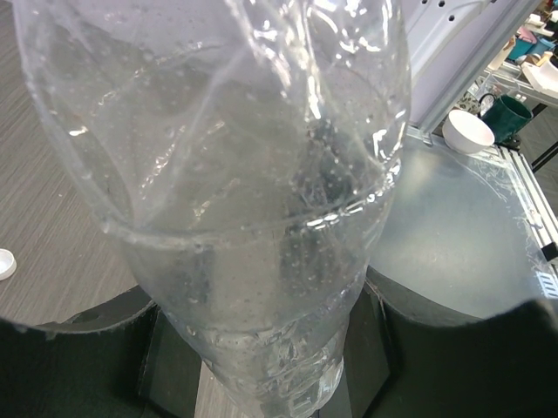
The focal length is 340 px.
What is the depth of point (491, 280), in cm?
56.2
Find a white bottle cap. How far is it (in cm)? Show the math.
Location: (9, 265)
Edges: (8, 251), (8, 278)
Size in the image = 278 - 251 = 27 px
Actual size ≈ 2.8 cm
Depth = focal length · actual size / size in the image = 340 · 2.8 / 27 = 35.3 cm
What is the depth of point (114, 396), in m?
0.064
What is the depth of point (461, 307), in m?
0.507
